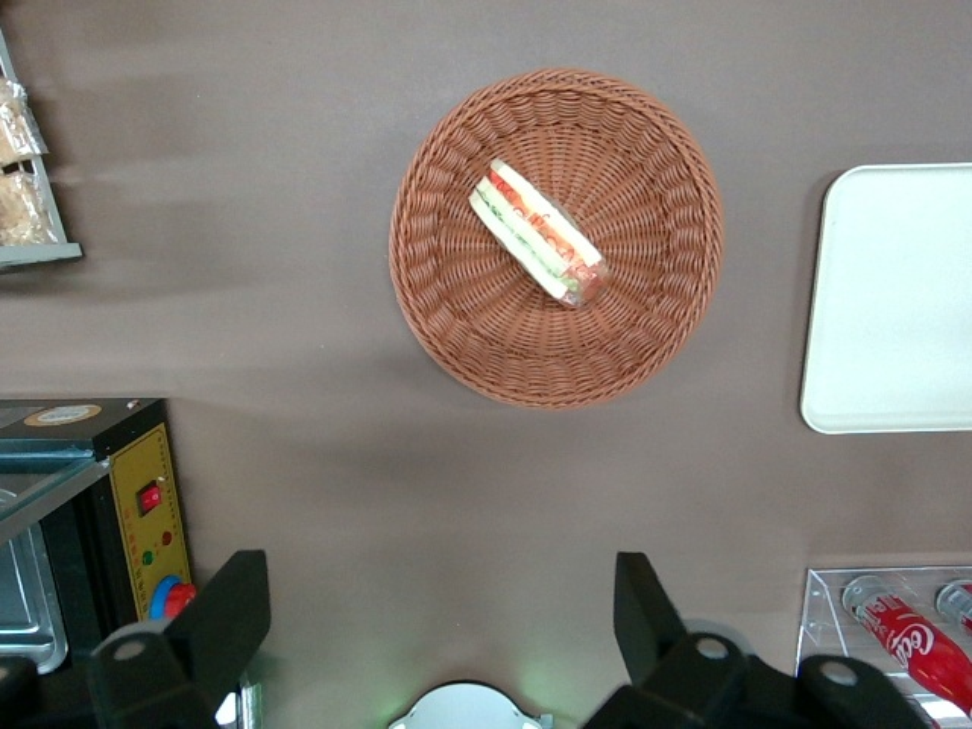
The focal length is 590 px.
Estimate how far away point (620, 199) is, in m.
0.546
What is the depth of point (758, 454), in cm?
62.8
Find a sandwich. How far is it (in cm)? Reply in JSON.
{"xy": [539, 231], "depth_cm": 47.5}
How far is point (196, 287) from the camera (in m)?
0.583
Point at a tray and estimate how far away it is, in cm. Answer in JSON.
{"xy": [896, 296], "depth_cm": 58.1}
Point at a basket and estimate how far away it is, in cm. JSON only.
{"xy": [457, 304], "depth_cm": 57.3}
